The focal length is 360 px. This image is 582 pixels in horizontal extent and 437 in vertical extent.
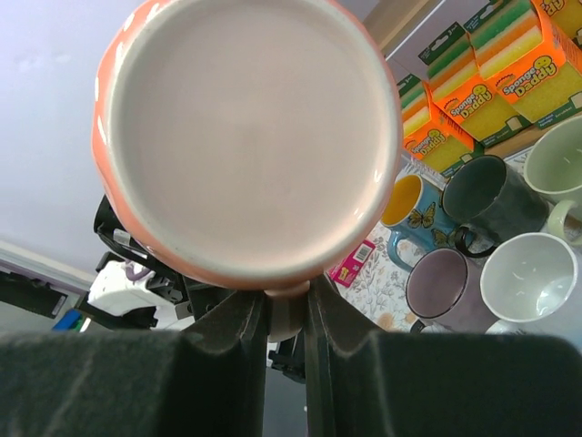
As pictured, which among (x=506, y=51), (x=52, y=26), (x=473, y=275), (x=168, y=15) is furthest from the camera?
(x=52, y=26)

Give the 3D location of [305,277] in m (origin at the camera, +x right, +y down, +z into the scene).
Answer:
(0.004, 0.014, 0.093)

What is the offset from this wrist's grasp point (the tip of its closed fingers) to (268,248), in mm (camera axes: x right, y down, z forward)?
(-4, -13, -60)

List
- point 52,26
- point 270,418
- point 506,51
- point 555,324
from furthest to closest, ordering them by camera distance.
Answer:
point 270,418 > point 52,26 > point 506,51 > point 555,324

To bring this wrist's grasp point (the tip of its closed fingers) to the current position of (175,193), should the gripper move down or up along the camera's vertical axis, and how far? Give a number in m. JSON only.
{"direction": "up", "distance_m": 0.026}

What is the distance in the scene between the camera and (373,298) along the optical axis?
645mm

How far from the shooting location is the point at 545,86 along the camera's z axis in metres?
0.421

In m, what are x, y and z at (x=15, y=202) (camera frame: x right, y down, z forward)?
(-0.572, -0.041, 0.731)

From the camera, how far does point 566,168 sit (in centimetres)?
37.5

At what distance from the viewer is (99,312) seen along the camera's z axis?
485 millimetres

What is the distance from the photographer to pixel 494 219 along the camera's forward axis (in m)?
0.407

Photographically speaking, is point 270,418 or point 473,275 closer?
point 473,275

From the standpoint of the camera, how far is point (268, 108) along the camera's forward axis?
85 millimetres

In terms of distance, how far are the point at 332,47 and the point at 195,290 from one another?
0.166m

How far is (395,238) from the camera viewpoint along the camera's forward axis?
0.497 meters

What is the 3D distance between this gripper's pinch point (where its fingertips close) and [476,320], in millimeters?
324

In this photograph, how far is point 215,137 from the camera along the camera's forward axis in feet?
0.274

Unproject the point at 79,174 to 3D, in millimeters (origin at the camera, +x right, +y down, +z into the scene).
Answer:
(-434, -99, 726)

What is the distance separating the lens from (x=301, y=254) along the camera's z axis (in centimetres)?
9.1

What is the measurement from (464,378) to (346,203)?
63 millimetres

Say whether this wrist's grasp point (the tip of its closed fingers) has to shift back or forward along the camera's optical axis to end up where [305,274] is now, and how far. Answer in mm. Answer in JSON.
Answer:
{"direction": "back", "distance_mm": 57}

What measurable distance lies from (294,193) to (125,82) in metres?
0.045

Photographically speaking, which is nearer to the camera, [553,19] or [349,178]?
[349,178]

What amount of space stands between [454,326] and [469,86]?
12.26 inches

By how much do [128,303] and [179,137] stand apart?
435 millimetres

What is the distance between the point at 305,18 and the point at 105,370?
82 mm

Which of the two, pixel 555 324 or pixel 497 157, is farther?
pixel 497 157
